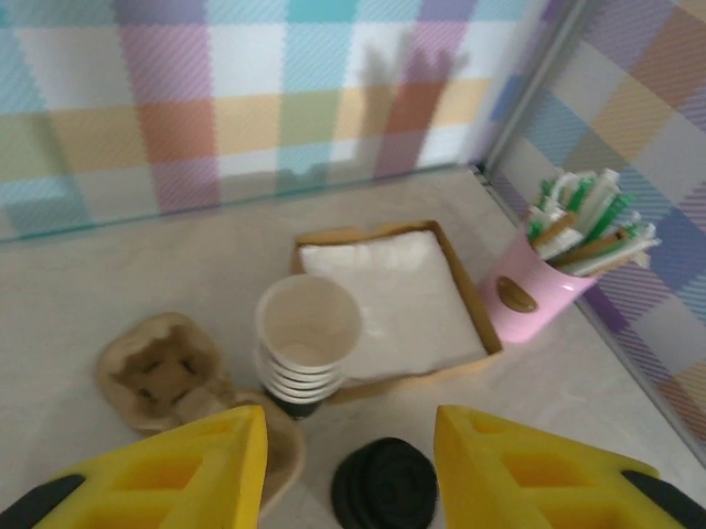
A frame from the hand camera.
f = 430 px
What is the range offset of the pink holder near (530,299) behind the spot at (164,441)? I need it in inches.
Approx. 17.4 in
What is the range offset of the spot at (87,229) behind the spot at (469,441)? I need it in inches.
Approx. 20.6 in
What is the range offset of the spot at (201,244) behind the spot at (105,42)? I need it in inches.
Approx. 6.5 in
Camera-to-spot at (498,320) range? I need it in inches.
Approx. 22.3 in
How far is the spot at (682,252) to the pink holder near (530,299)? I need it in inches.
Approx. 9.9 in
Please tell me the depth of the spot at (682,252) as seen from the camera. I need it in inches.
Approx. 22.9 in
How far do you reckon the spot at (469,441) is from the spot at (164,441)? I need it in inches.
Approx. 2.0 in
